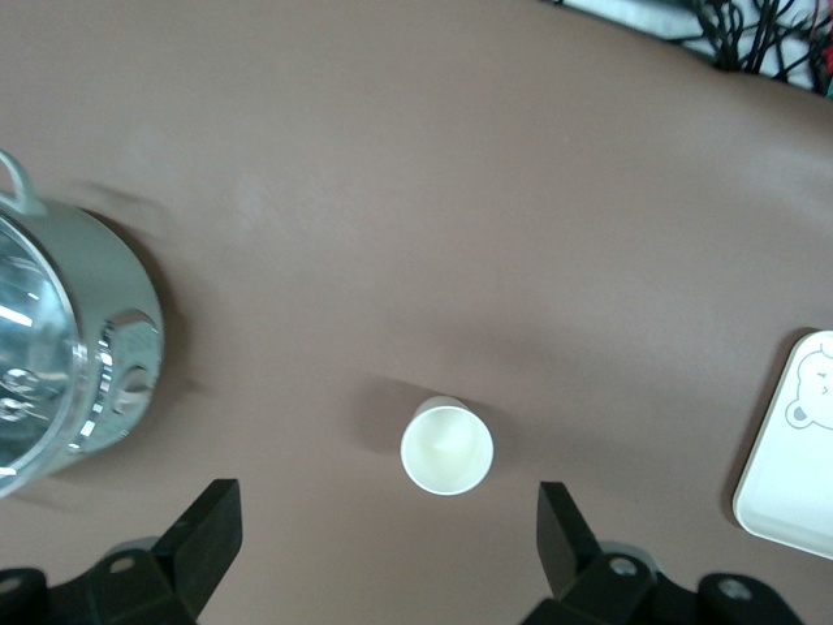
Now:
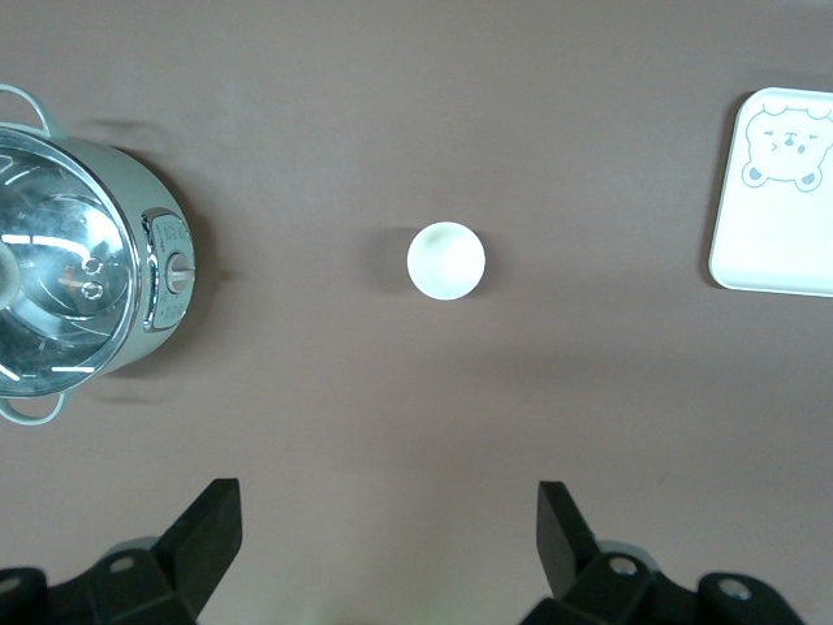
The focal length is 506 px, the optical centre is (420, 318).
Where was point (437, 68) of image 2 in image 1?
[485, 222]
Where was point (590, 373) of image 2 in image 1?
hidden
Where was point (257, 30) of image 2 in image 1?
[299, 135]
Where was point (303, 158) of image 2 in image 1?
[314, 280]
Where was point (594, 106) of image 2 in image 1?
[643, 302]
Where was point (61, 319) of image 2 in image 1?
out of view
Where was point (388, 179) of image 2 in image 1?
[402, 325]
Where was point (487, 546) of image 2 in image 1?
out of view
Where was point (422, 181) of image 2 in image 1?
[439, 337]
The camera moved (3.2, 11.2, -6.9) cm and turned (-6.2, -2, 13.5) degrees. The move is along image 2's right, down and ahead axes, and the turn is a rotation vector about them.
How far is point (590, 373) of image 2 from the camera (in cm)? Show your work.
Match in image 1: hidden, so can't triangulate
Depth by eye ≈ 61.2 cm
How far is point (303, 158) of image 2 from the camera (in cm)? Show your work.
Match in image 1: (314, 280)
Lens distortion: small
With the camera's turn undone = (314, 280) rotated by (6.2, 2, -13.5) degrees = (319, 249)
Parallax in y = 249 − 158 = 91 px
Pixels from centre = 249 − 318 = -69 px
Depth = (focal length × move down − pixels from centre × move ahead) / parallax = (506 × 11.2 − (-69) × (-6.9)) / 91 = (5667.2 − 476.1) / 91 = 5191.1 / 91 = 57.0 cm
